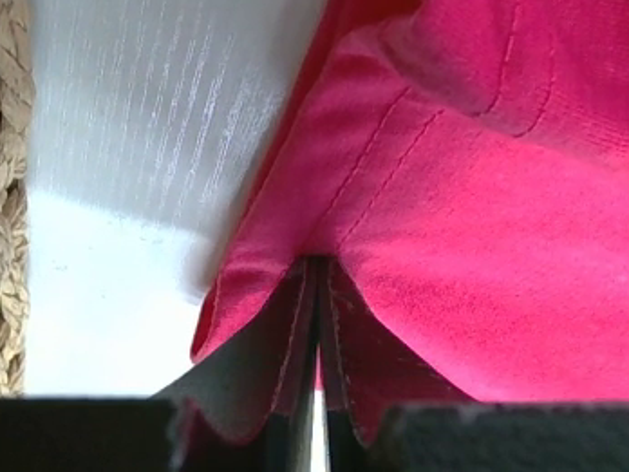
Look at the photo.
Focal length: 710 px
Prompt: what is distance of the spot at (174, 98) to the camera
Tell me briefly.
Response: About 126mm from the camera.

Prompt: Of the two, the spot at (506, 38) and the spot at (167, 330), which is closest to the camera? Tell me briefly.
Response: Pretty sure it's the spot at (506, 38).

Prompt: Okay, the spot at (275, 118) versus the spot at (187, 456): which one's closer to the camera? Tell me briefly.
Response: The spot at (187, 456), I think.

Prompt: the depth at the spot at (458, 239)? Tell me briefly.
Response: About 137mm.

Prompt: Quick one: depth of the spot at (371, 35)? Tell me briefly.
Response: Maybe 105mm.

